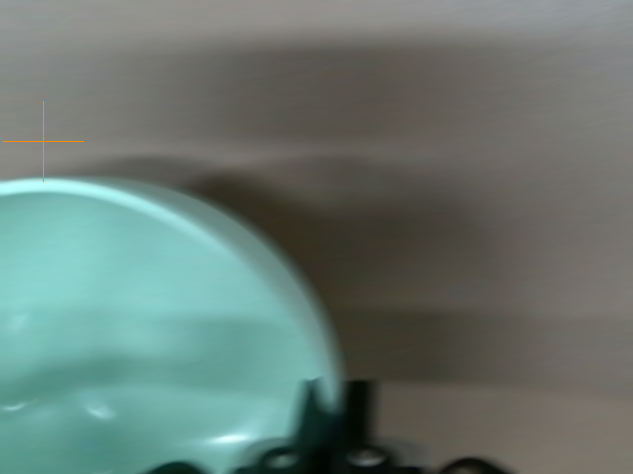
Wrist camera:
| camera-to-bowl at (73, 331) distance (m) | 0.200 |
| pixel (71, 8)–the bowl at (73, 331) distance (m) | 0.103 |
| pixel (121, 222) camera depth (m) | 0.183 |
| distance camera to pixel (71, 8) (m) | 0.191 |
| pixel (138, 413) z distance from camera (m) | 0.207 |
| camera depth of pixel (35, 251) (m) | 0.181 |
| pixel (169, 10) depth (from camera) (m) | 0.183 |
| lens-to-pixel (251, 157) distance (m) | 0.194 |
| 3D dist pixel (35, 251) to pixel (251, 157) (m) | 0.069 |
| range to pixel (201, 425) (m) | 0.205 |
